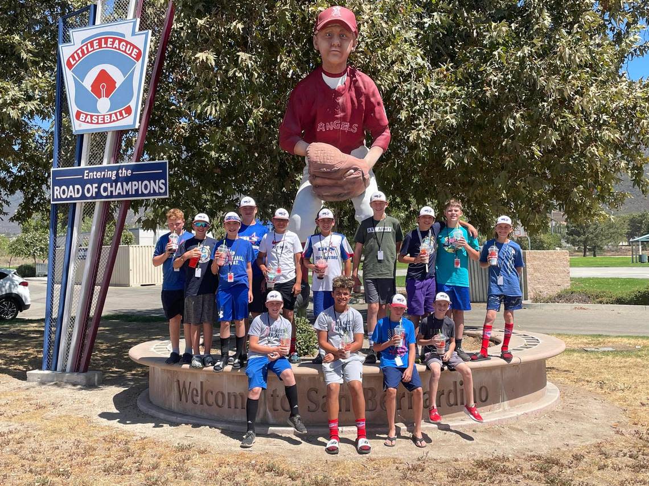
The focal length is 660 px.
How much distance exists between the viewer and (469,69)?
10.0 m

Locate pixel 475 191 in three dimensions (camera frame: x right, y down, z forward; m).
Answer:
(2.59, -0.89, 11.29)

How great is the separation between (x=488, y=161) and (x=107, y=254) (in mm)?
6316

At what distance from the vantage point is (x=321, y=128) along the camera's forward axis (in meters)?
7.62

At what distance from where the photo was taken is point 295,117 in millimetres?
7656

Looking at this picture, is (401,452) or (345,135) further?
(345,135)

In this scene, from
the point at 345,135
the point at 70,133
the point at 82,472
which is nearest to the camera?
the point at 82,472

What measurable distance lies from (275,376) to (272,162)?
18.3ft

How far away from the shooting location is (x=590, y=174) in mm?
10266

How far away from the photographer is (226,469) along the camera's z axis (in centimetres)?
523

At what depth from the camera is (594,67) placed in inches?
407

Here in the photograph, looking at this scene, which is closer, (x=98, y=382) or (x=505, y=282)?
(x=505, y=282)

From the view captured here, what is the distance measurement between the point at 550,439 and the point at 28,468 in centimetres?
456

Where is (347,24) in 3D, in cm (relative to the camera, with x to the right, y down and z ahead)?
(25, -240, 719)

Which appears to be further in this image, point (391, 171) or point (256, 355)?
point (391, 171)

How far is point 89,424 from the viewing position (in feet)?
22.0

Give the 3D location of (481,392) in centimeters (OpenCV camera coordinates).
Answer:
(162, 154, 677)

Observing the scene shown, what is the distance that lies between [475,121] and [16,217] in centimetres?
945

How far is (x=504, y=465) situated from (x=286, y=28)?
5931 millimetres

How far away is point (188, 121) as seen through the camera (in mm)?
10992

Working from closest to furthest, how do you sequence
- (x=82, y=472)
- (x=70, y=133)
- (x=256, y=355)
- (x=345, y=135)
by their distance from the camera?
(x=82, y=472), (x=256, y=355), (x=345, y=135), (x=70, y=133)

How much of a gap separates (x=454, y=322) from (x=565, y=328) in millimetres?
8615

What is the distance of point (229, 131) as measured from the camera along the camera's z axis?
1012 cm
